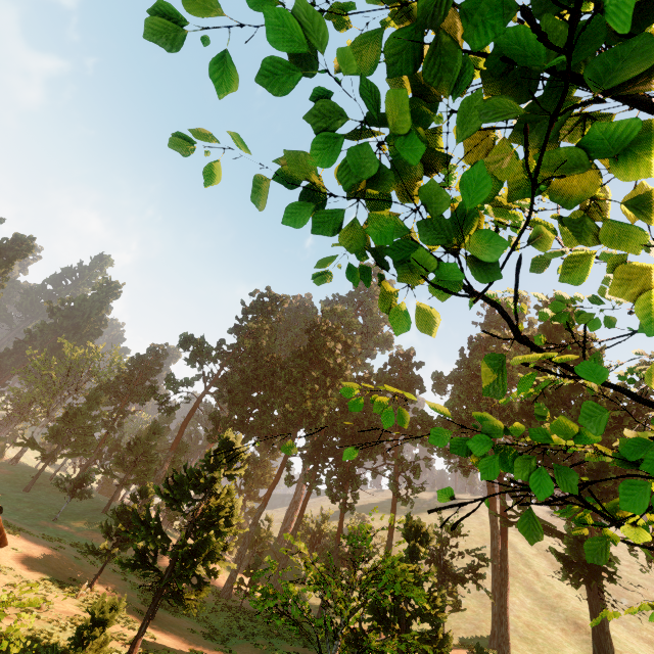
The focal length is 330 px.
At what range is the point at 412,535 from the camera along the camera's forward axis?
17078 millimetres

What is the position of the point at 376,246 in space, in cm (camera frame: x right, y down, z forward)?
(38, -62, 251)

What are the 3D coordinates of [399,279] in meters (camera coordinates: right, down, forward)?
(0.52, -0.34, 2.35)

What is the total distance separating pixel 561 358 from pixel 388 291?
123 centimetres

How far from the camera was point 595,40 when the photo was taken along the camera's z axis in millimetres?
1623

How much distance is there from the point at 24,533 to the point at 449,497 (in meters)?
35.5

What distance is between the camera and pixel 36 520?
31.6m

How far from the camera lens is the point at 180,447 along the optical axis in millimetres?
52188

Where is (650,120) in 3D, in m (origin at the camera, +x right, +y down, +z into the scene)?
(1.80, -1.15, 1.82)

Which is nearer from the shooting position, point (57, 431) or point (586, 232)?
point (586, 232)

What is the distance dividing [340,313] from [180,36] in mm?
52970

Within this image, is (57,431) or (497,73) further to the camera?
(57,431)

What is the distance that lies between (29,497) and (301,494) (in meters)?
32.5

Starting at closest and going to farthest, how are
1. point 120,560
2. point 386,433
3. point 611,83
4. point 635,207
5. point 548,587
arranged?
point 611,83 → point 635,207 → point 120,560 → point 386,433 → point 548,587

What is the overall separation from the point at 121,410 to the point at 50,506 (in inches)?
565

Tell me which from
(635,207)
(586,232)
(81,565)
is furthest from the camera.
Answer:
(81,565)

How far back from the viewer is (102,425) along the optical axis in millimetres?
47531

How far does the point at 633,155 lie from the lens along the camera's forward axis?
6.31 ft

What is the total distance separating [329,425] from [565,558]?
2095 cm

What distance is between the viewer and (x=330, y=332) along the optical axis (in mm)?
41875

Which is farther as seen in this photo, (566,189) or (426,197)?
(566,189)

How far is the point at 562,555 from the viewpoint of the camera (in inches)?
866

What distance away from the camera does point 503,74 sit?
1.81m
